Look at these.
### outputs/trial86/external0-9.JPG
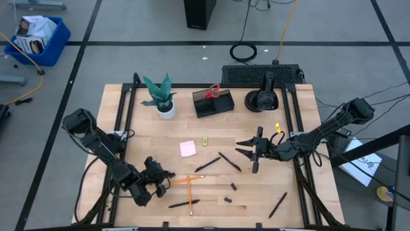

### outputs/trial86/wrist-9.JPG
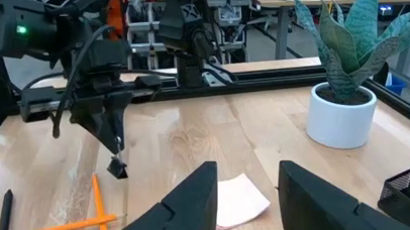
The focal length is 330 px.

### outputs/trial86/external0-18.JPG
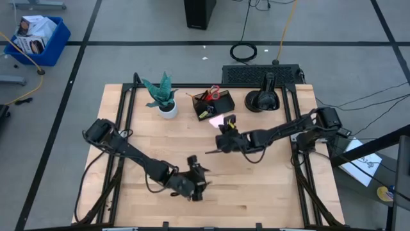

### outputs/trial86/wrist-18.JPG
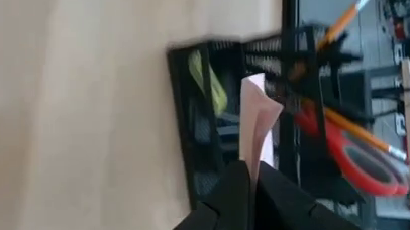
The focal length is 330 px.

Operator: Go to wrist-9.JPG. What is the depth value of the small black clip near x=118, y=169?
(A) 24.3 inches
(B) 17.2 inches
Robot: B
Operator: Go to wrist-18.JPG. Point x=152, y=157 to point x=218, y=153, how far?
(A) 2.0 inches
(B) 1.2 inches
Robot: A
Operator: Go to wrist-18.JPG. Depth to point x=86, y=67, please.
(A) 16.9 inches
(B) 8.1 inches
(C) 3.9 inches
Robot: B
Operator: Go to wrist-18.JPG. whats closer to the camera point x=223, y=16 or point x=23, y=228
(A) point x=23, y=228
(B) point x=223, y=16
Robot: A
